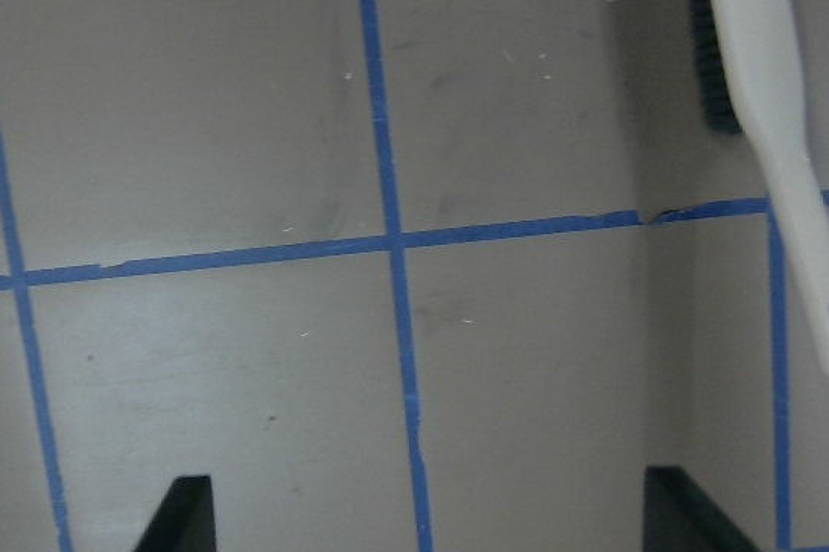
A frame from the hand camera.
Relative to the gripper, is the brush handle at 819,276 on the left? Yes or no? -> No
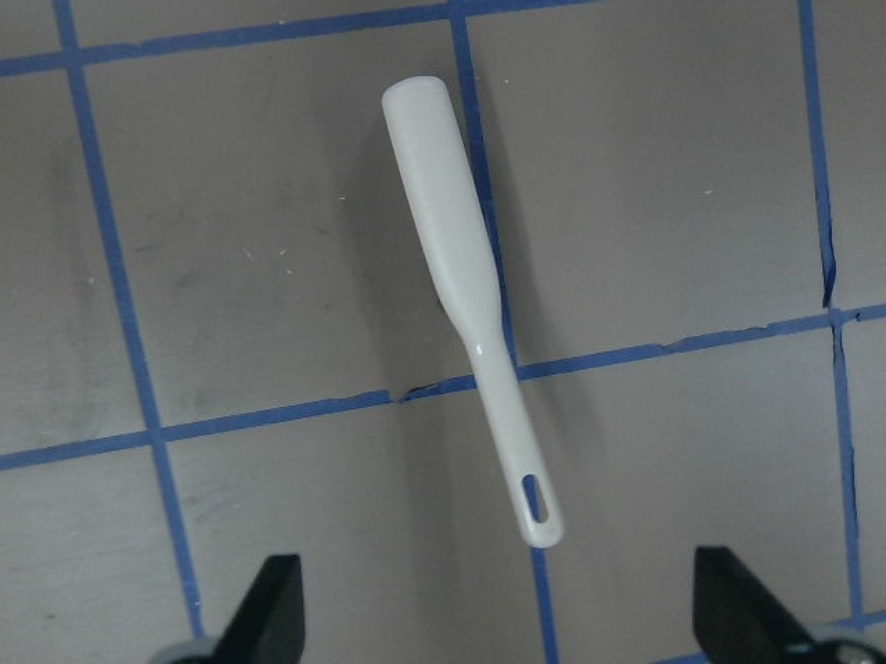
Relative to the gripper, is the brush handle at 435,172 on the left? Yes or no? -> Yes
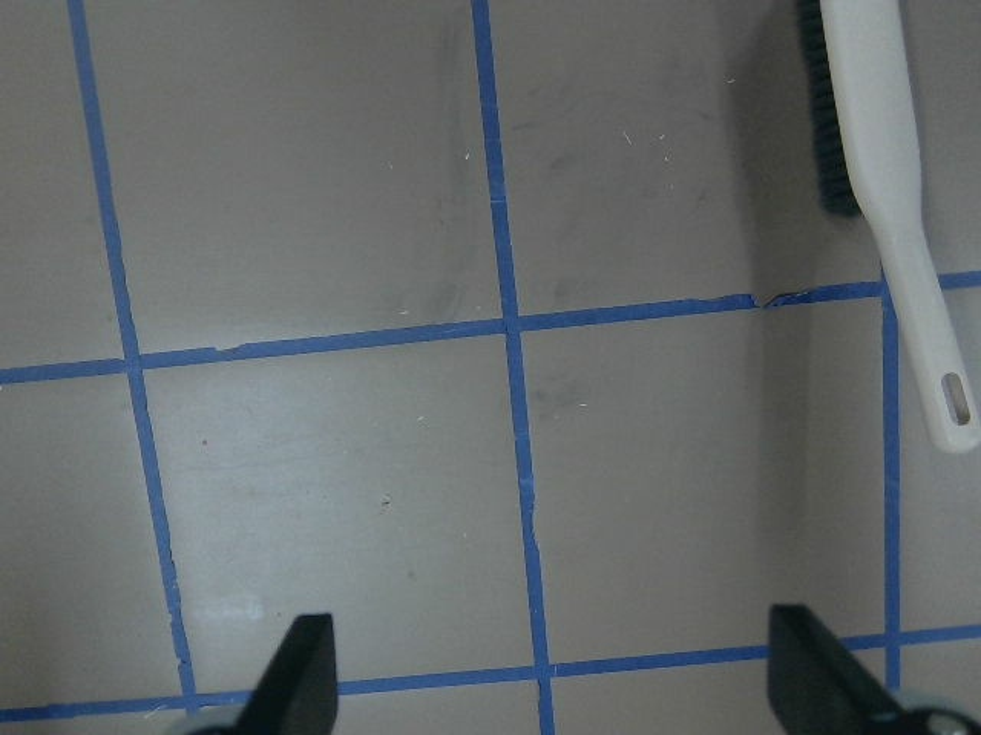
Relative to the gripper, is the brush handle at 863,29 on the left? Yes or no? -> No
